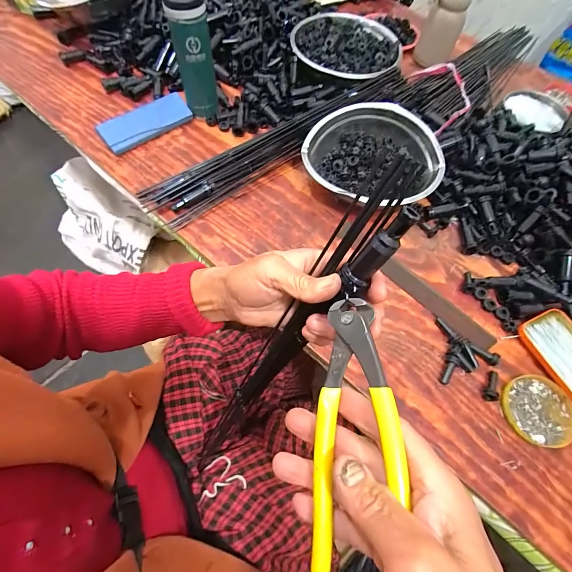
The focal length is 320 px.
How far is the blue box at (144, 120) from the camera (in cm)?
58.1
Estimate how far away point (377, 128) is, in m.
0.492
